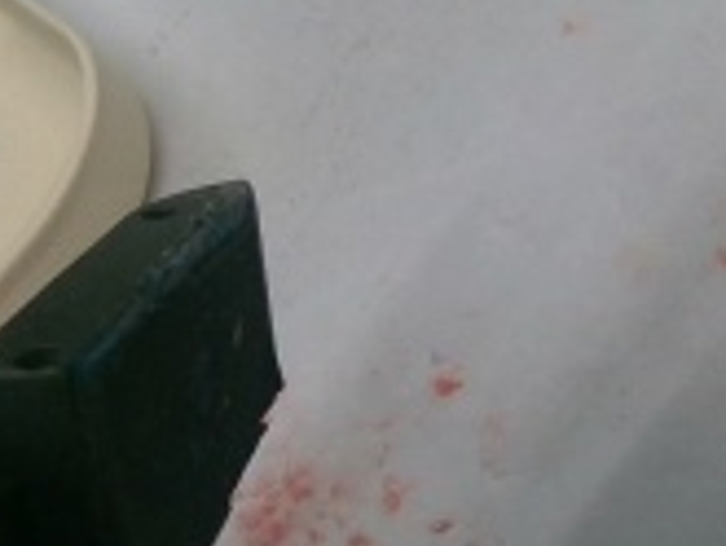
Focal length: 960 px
Between point (345, 394) and point (275, 200), the object deeper in the scene is point (275, 200).
The scene depth at point (244, 239) is 105 mm.
The depth of point (631, 191) is 143 mm.
